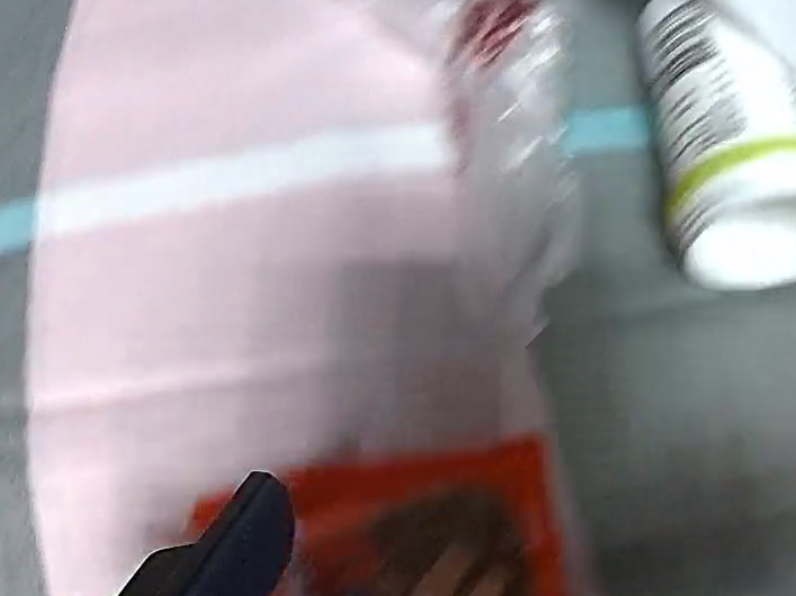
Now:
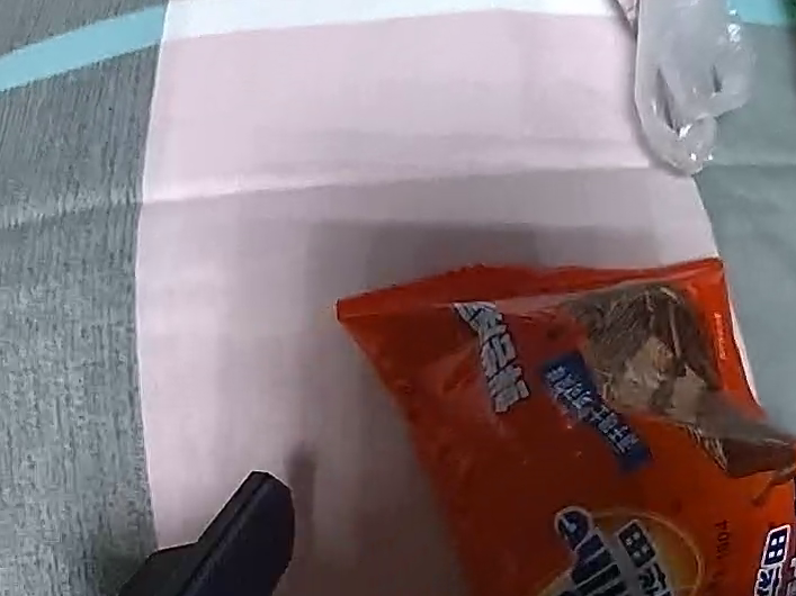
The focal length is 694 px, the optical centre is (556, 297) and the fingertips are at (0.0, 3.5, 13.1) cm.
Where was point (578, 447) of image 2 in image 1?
out of view
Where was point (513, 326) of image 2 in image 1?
[320, 546]
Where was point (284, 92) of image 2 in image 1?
[139, 292]
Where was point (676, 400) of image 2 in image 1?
out of view
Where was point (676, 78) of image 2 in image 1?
[499, 249]
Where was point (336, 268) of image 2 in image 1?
[192, 469]
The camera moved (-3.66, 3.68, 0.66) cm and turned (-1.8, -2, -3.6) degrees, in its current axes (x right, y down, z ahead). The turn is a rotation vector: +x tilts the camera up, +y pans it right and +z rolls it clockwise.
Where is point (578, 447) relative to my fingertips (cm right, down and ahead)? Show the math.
Same point in image 1: out of view, so can't triangulate
Estimated depth ≈ 9.9 cm
Right of the camera = (x − centre x) × depth / focal length = (578 − 556) × 9.9 / 694 = 0.3 cm
Down from the camera = (y − centre y) × depth / focal length = (447 − 297) × 9.9 / 694 = 2.1 cm
Offset = (right, down, depth) − fingertips = (0.3, 2.1, 9.9) − (0.0, 3.5, 13.1) = (0.3, -1.4, -3.2) cm
Between the fingers? no
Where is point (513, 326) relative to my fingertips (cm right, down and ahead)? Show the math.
Same point in image 1: (320, 546)
Lens distortion: too large to triangulate
Estimated depth ≈ 11.3 cm
Right of the camera = (x − centre x) × depth / focal length = (513 − 556) × 11.3 / 694 = -0.7 cm
Down from the camera = (y − centre y) × depth / focal length = (326 − 297) × 11.3 / 694 = 0.5 cm
Offset = (right, down, depth) − fingertips = (-0.7, 0.5, 11.3) − (0.0, 3.5, 13.1) = (-0.7, -3.0, -1.8) cm
Between the fingers? no
